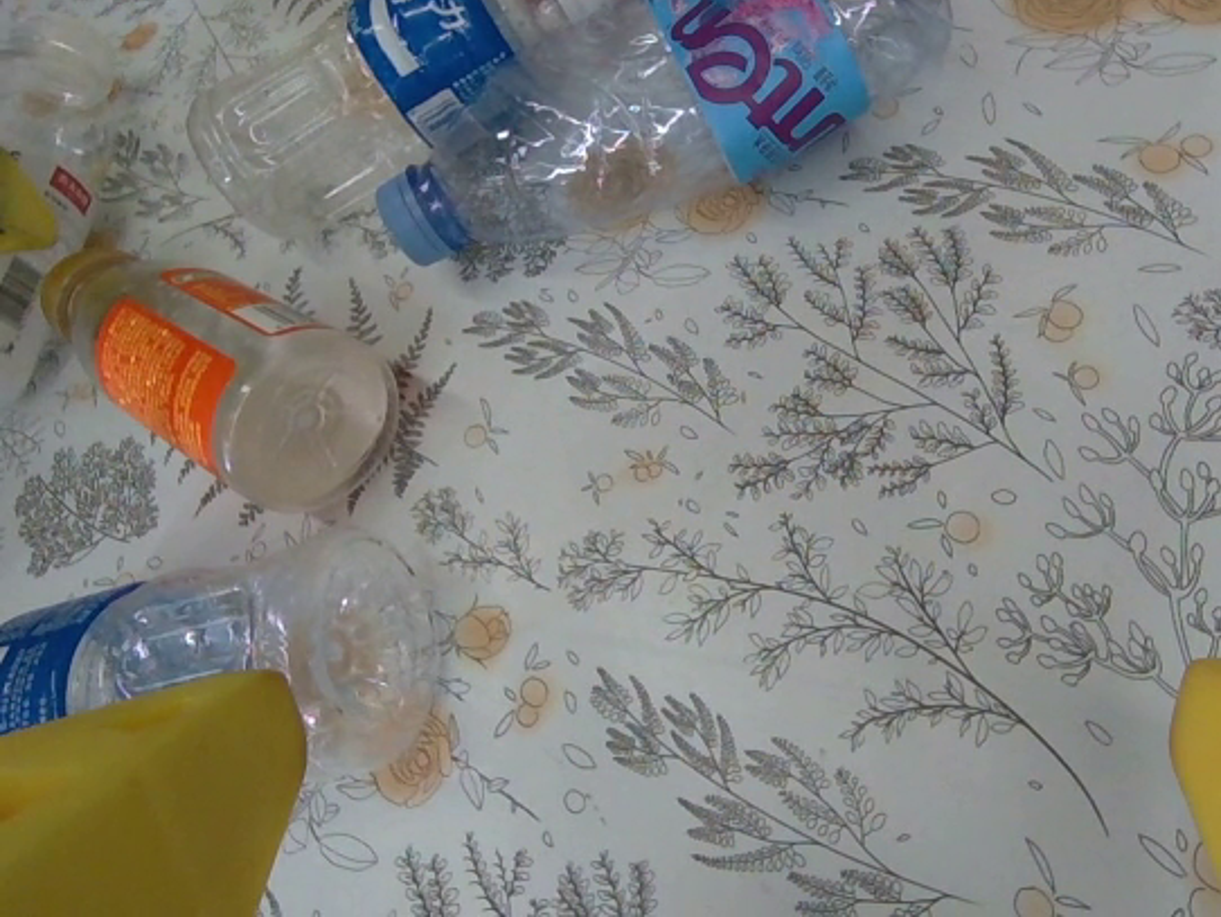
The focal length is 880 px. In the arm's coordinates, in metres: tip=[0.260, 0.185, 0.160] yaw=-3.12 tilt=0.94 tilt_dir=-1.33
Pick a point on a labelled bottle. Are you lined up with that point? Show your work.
Labelled bottle: at (282, 404)
Going straight down, the gripper lands at: (901, 774)
Gap right in the image ≈ -0.162 m
Gap up in the image ≈ 0.101 m
Image right, in the arm's axes = (cos(yaw), sin(yaw)) = (cos(-3.12), sin(-3.12)) = (-1.000, -0.022)
Image up, in the arm's axes = (-sin(yaw), cos(yaw)) = (0.022, -1.000)
Move = gap right × image right + gap up × image up = -0.162 × (-1.000, -0.022) + 0.101 × (0.022, -1.000) = (0.164, -0.097) m
Goal = tip + move = (0.260, 0.185) + (0.164, -0.097) = (0.424, 0.088) m
Length of the move = √(0.164² + (-0.097)²) = 0.191 m
Lined up (within 0.02 m)? 0.191 ≥ 0.02, so no
